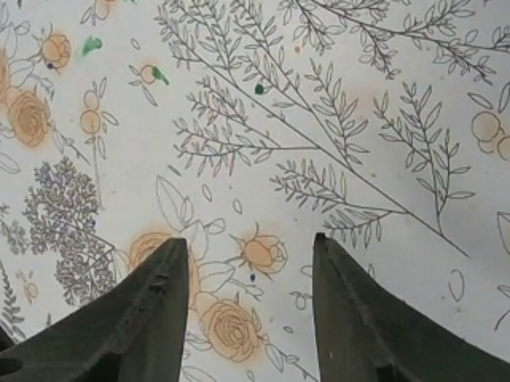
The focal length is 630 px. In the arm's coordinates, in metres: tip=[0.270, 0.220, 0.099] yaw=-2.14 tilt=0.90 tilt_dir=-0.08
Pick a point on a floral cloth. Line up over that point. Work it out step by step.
Floral cloth: at (431, 23)
Going straight down, the gripper lands at: (377, 203)
Gap right in the picture ≈ 0.019 m
Gap up in the picture ≈ 0.062 m
Picture right, in the arm's axes = (cos(yaw), sin(yaw)) = (cos(-2.14), sin(-2.14)) = (-0.539, -0.842)
Picture up, in the arm's axes = (-sin(yaw), cos(yaw)) = (0.842, -0.539)
Move = gap right × picture right + gap up × picture up = 0.019 × (-0.539, -0.842) + 0.062 × (0.842, -0.539) = (0.042, -0.049) m
Target = tip + move = (0.270, 0.220) + (0.042, -0.049) = (0.312, 0.171) m
Distance to move = √(0.042² + (-0.049)²) = 0.065 m
Already lined up (within 0.02 m)? 0.065 ≥ 0.02, so no
